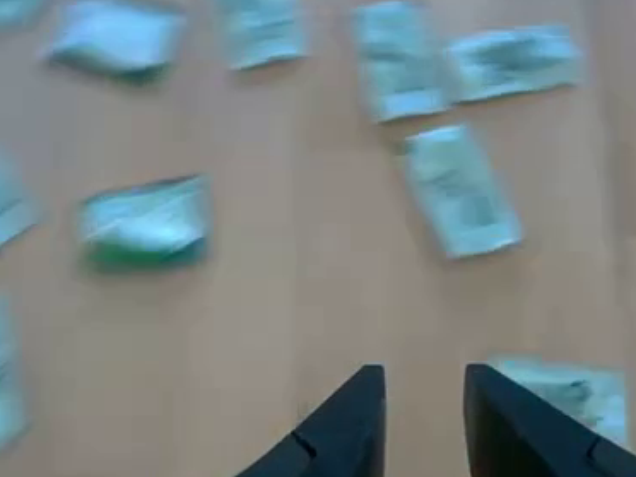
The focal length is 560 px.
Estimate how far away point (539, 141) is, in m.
0.25
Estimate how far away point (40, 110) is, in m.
0.25
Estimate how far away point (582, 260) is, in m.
0.24
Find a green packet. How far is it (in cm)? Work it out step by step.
Location: (142, 223)
Opposite edges: (81, 234), (208, 216)
Apparent size = √((208 − 81)² + (234 − 216)²) = 128 px
Actual size ≈ 5.5 cm
Depth = focal length × actual size ÷ apparent size = 560 × 5.5 ÷ 128 = 24.1 cm
